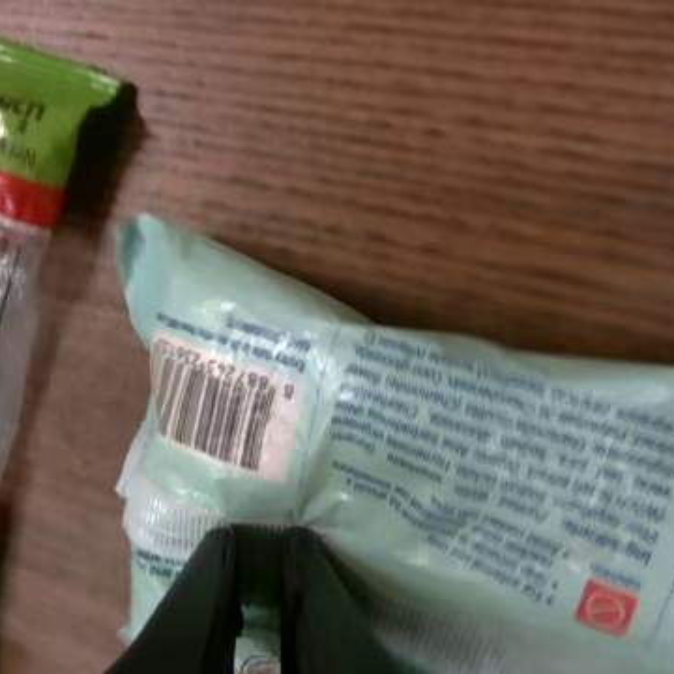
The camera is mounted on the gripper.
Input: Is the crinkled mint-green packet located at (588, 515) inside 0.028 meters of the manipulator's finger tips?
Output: no
